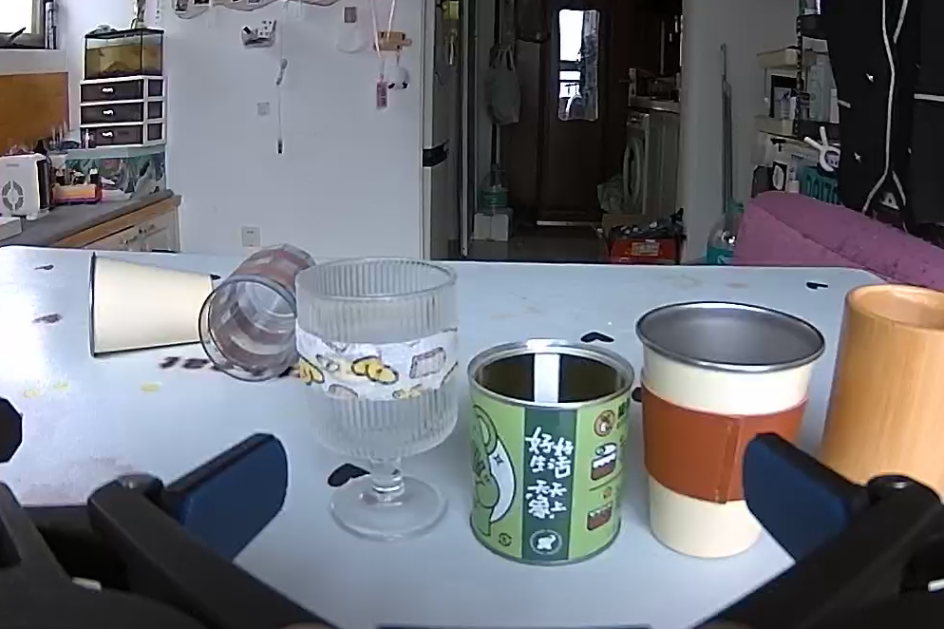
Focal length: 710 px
the green can physical width (centimeters) ... 6.5
real distance the wooden tumbler @ (914, 344) to the green can @ (565, 412) (centimeters) ... 14.4
